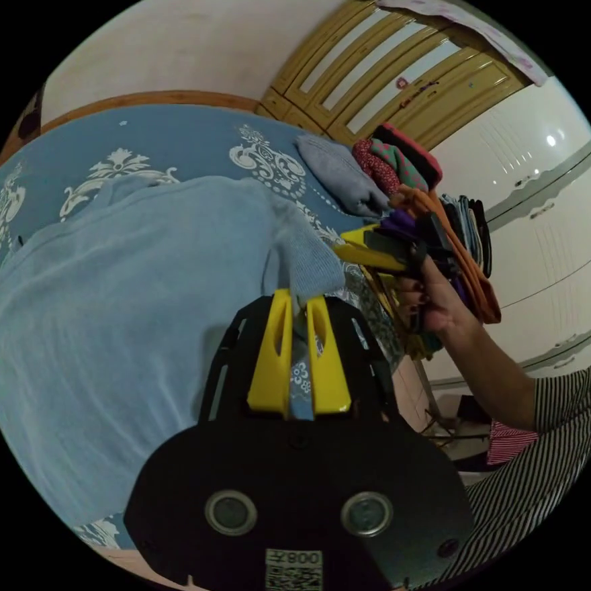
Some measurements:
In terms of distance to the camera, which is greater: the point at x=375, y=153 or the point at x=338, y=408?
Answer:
The point at x=375, y=153.
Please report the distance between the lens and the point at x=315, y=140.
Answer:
23.4 inches.
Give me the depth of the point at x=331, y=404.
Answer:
2.4 inches.
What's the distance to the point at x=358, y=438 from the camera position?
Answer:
1.8 inches.
